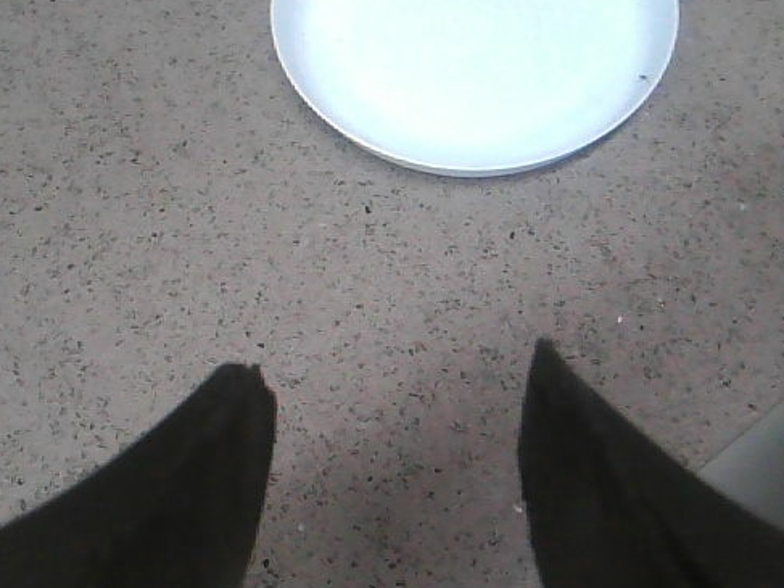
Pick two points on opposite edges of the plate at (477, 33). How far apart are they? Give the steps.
True span ≈ 18.0 cm
Opposite edges: (272, 32), (676, 32)
Apparent span = 676 - 272 = 404 px
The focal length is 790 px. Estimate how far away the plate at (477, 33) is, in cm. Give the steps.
Distance from the camera = focal length · true span / apparent span = 790 · 18.0 / 404 = 35.2 cm
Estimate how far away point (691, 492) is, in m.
0.084
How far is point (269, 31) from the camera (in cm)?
38.1
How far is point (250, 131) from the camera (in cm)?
35.5
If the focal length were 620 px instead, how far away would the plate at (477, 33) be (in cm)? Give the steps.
Distance from the camera = focal length · true span / apparent span = 620 · 18.0 / 404 = 27.6 cm
